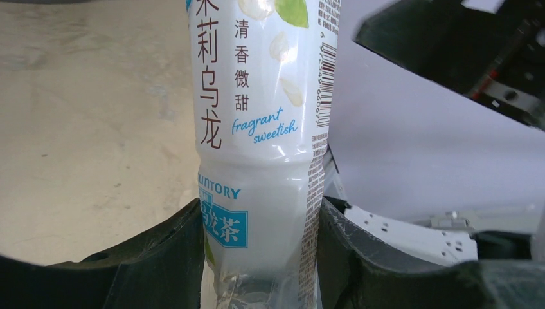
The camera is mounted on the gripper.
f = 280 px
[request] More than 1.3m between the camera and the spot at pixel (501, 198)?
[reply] no
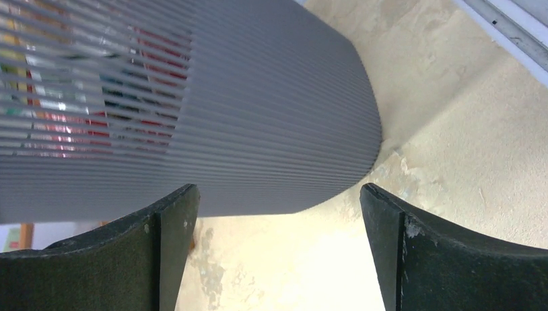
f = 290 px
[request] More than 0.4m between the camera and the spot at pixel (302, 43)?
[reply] no
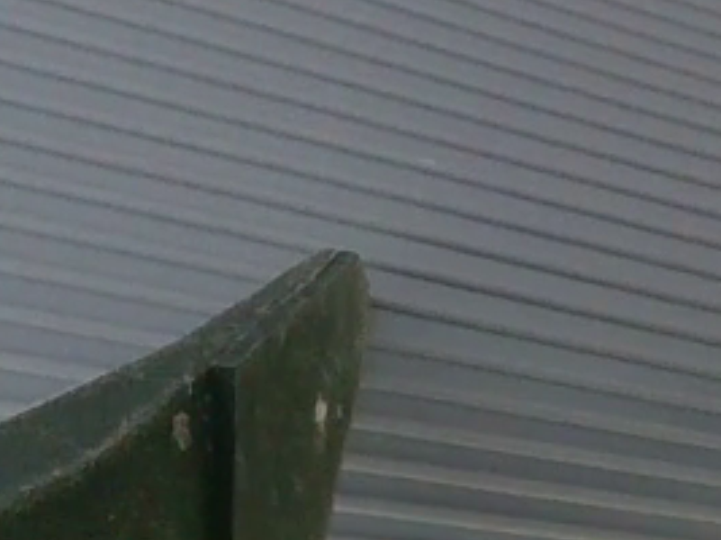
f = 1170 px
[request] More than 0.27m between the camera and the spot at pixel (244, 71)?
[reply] no
